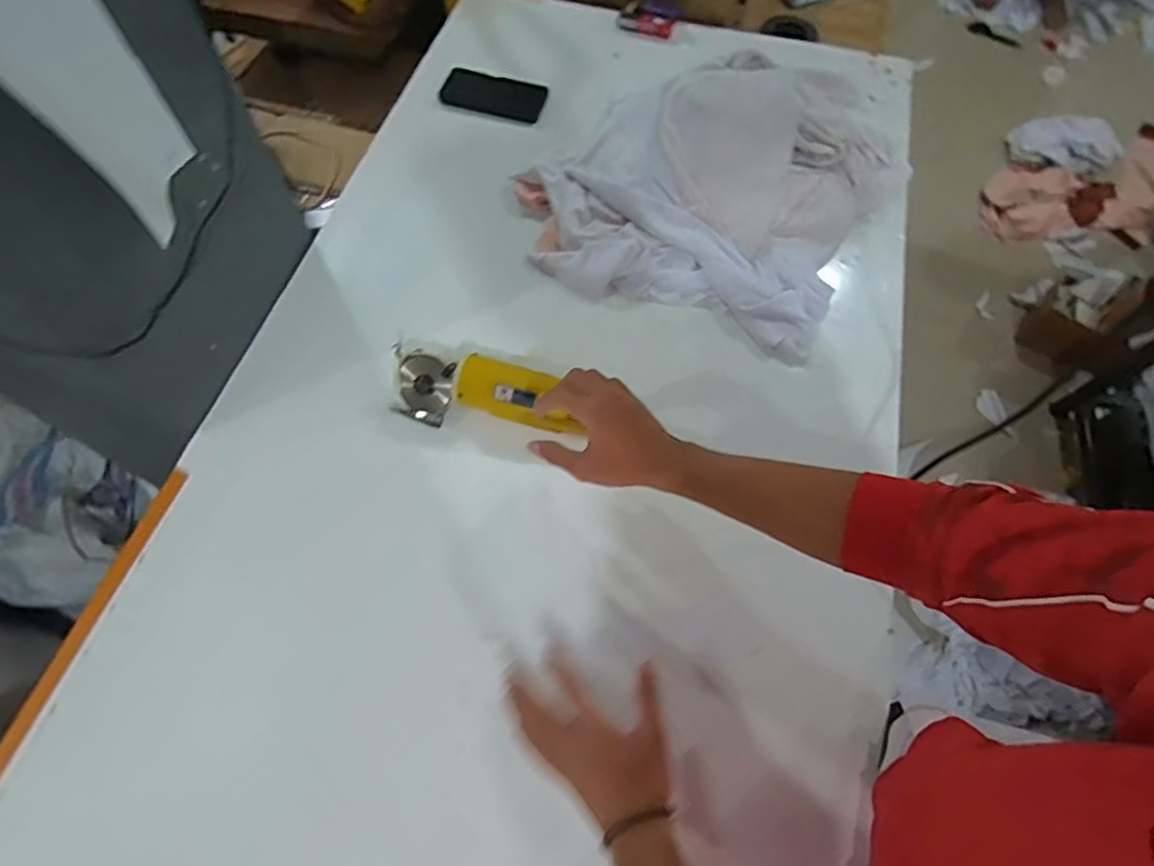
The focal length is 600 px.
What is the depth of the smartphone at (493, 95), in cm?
95.2
